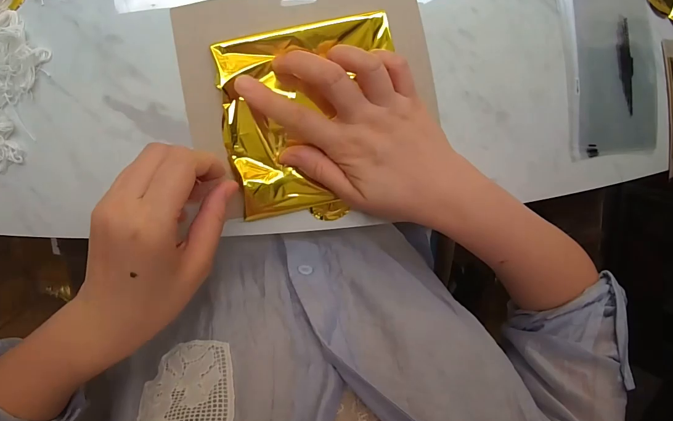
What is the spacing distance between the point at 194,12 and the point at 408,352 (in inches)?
11.28

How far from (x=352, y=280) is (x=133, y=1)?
28.1 cm

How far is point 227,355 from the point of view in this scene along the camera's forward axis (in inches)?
9.10

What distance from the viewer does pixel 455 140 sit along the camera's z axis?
30.3cm

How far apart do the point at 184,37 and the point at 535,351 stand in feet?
1.299

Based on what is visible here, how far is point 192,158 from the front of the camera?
0.200 m

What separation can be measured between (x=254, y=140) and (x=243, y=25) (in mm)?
86

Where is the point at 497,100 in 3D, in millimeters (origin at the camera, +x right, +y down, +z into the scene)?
(146, -90, 305)

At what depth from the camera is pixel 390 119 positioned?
254 mm

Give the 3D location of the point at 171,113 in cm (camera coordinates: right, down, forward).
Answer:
(-12.0, -6.9, 25.1)

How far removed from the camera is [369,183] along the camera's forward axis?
0.846 feet

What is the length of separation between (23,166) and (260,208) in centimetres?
20.6

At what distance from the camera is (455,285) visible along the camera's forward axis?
853 mm

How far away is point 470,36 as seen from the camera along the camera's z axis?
28.7 cm

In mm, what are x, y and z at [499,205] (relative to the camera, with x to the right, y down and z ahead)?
(133, 0, 290)

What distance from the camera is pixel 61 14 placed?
8.21 inches

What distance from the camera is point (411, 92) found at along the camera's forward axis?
0.856ft
